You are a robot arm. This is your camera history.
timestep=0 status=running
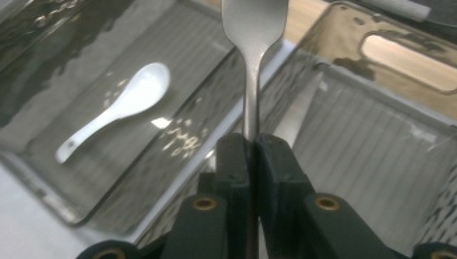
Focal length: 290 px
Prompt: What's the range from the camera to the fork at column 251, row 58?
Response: Roughly 12.5 centimeters

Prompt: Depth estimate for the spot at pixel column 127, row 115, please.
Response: Roughly 27.8 centimeters

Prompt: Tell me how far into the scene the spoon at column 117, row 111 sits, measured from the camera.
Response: Roughly 27.9 centimeters

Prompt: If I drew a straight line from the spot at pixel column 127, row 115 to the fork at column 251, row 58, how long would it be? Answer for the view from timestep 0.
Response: Roughly 18.8 centimeters

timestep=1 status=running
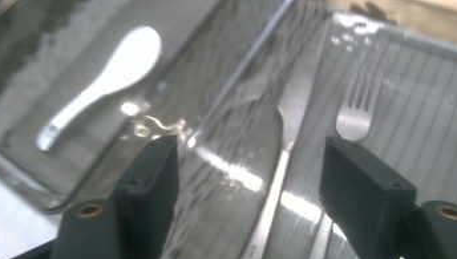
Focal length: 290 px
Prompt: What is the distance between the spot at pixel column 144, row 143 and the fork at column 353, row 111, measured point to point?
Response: Roughly 15.5 centimeters

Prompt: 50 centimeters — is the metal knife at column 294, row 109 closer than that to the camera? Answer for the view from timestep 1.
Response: Yes

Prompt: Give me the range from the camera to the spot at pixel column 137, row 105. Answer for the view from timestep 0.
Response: Roughly 28.0 centimeters

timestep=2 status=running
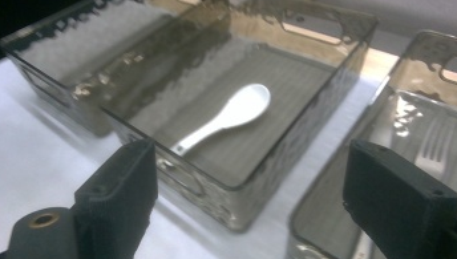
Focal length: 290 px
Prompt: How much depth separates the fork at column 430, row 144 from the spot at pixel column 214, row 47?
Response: Roughly 6.2 centimeters

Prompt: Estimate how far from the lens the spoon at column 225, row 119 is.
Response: Roughly 30.9 centimeters

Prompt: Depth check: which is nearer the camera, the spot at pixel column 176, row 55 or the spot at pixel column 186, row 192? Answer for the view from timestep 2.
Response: The spot at pixel column 186, row 192

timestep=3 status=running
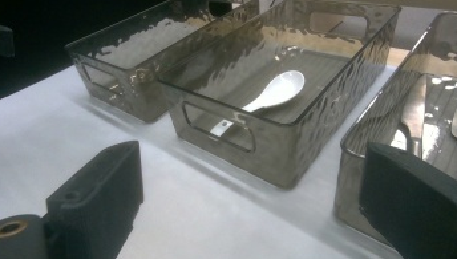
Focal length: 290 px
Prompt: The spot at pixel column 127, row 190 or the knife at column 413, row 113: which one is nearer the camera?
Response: The spot at pixel column 127, row 190

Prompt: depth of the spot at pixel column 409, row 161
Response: Roughly 8.0 centimeters

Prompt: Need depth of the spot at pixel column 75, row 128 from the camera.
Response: Roughly 37.2 centimeters

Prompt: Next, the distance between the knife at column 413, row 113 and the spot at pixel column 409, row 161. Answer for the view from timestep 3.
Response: Roughly 27.5 centimeters

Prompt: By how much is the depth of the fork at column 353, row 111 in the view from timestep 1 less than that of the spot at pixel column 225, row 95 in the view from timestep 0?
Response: 3.3 centimeters

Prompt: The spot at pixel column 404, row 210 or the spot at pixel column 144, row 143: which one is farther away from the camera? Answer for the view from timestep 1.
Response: The spot at pixel column 144, row 143

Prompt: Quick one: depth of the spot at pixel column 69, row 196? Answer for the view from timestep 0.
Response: Roughly 26.1 centimeters

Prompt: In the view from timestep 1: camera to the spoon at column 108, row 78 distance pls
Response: Roughly 24.3 centimeters

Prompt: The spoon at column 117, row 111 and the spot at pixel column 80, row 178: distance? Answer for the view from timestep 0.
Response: Roughly 7.3 centimeters

